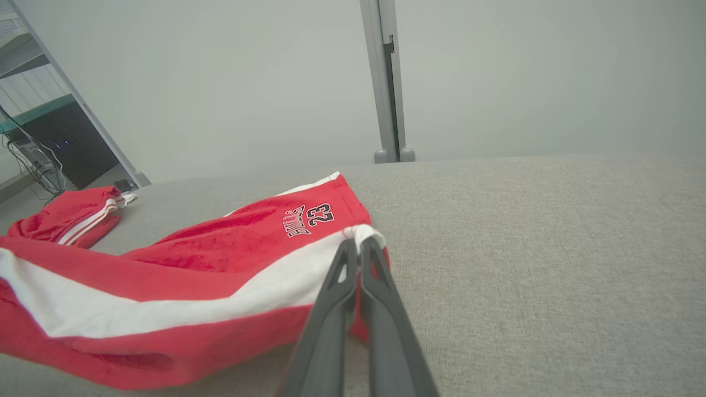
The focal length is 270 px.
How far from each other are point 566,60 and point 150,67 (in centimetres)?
104.2

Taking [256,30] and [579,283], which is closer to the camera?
[579,283]

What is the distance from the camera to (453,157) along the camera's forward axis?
0.73 metres

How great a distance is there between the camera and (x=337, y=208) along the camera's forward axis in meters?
0.34

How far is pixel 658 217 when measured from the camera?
0.839 feet

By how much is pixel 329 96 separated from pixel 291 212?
0.46 meters

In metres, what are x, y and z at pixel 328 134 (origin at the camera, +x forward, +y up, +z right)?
(0.773, 0.243, -0.070)

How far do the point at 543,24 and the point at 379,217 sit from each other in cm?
53.7

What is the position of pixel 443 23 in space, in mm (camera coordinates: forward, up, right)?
(547, 403, 186)

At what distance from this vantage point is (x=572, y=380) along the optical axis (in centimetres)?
16.9

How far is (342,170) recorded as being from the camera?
45.1 centimetres

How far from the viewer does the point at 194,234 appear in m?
0.34

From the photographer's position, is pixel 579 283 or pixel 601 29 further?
pixel 601 29

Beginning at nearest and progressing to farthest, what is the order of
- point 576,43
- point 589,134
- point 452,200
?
1. point 452,200
2. point 576,43
3. point 589,134

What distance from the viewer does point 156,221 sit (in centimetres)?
43.3

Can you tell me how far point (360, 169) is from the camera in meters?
0.45

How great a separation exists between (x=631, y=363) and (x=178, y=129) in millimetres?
1104

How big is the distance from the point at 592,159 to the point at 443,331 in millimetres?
342

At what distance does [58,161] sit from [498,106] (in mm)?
2230

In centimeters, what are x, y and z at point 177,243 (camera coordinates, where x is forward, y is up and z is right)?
(32.2, -2.8, -20.9)

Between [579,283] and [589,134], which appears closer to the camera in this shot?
[579,283]

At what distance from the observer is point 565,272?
0.23m

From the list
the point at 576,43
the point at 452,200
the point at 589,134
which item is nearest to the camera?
the point at 452,200
